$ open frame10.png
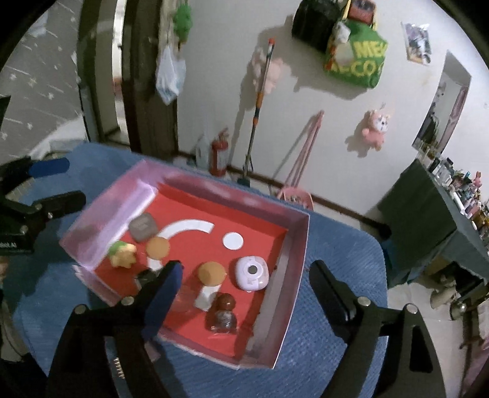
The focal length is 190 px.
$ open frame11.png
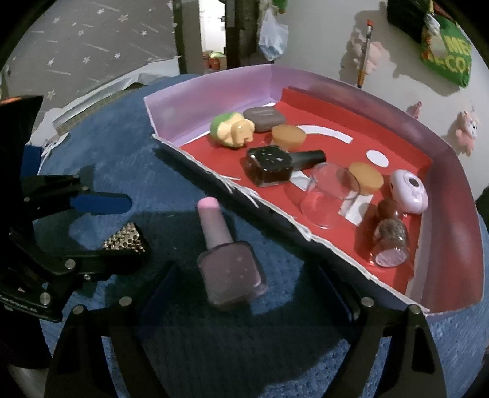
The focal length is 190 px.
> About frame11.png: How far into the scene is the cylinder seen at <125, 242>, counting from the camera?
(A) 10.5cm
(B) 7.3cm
A
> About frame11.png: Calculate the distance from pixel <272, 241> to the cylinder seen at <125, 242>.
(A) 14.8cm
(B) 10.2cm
B
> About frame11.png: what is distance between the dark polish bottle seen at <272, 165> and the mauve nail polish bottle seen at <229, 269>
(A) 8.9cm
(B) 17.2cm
A
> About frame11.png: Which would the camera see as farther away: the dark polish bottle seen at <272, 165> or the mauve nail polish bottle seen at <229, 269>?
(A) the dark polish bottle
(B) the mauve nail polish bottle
A
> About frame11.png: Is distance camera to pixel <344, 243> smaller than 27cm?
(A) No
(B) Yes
B
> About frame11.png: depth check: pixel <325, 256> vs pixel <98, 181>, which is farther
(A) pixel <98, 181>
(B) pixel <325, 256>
A
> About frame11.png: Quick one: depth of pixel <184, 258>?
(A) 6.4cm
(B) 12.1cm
B
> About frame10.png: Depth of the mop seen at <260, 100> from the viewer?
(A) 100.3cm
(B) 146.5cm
A
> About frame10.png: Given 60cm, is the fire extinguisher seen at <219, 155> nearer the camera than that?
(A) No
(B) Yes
A
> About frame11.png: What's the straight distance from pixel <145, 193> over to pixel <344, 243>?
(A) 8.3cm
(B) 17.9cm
B
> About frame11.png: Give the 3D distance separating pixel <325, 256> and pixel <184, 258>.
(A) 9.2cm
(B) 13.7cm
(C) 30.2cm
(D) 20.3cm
A
